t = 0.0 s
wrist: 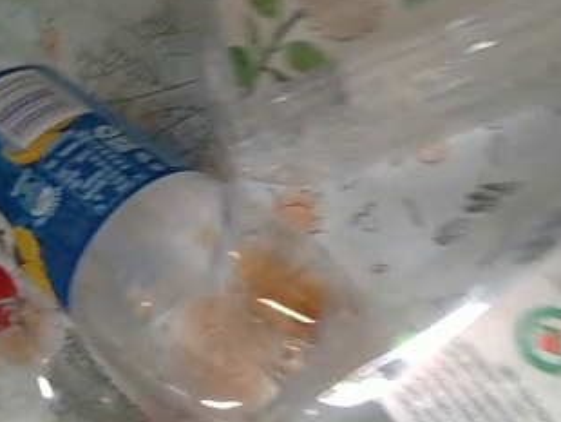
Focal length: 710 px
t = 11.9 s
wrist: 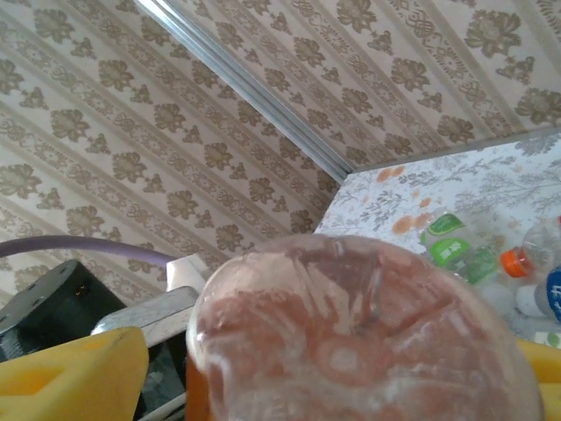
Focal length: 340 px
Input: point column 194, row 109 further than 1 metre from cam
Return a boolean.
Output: False
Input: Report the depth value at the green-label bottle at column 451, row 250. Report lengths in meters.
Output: About 0.406 metres
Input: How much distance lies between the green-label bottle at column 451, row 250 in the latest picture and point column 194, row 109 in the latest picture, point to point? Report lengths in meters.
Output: About 0.620 metres
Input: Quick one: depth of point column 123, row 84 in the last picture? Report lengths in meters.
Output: About 0.720 metres
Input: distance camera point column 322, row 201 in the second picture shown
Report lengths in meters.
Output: About 0.926 metres
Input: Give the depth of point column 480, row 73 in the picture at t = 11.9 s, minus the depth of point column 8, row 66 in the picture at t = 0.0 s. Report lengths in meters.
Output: 0.262 metres
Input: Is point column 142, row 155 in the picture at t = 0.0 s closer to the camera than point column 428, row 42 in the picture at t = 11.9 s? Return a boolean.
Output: True
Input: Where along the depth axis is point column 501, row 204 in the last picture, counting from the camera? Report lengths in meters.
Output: About 0.462 metres
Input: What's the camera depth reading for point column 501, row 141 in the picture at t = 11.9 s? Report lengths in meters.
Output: About 0.539 metres
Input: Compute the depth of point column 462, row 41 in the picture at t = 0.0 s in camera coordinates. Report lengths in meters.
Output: About 0.134 metres
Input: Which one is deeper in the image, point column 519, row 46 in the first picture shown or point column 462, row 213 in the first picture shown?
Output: Point column 462, row 213 in the first picture shown
